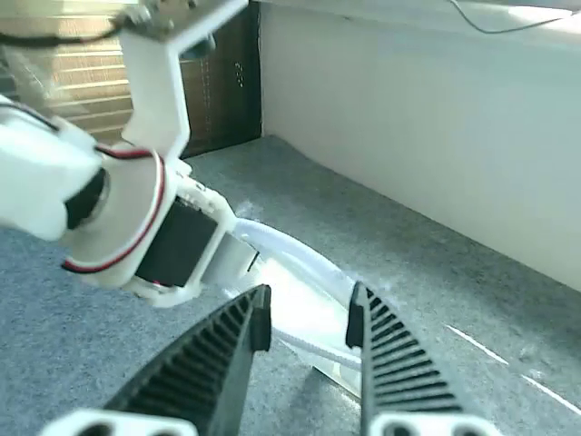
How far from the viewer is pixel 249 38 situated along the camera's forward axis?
72.4 cm

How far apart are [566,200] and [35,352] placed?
1.795 ft

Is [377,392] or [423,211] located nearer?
[377,392]

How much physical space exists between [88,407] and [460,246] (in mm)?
437

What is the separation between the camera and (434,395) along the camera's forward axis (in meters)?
0.083

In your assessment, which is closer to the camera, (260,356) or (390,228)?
(260,356)

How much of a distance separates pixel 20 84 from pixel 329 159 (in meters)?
0.472

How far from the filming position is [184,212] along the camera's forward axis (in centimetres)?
14.8

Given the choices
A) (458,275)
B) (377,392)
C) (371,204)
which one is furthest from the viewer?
(371,204)

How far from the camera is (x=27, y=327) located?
39.4 cm

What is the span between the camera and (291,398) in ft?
1.118

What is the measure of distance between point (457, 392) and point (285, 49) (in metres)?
0.692

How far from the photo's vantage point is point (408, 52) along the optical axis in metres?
0.521

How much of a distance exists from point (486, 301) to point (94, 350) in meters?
0.394

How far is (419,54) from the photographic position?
511 millimetres

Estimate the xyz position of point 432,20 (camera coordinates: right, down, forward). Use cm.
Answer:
(14.0, -21.1, 43.9)

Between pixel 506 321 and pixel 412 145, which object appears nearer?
pixel 506 321

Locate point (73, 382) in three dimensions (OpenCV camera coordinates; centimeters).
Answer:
(-19.3, 13.9, 34.6)

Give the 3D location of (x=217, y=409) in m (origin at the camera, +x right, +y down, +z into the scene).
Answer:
(-0.017, 0.038, 0.082)

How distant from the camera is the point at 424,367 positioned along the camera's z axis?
0.299ft

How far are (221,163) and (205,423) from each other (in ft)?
2.118

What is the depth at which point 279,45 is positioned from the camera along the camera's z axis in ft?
2.300

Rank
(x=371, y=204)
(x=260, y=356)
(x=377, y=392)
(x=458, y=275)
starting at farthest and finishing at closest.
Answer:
(x=371, y=204)
(x=458, y=275)
(x=260, y=356)
(x=377, y=392)
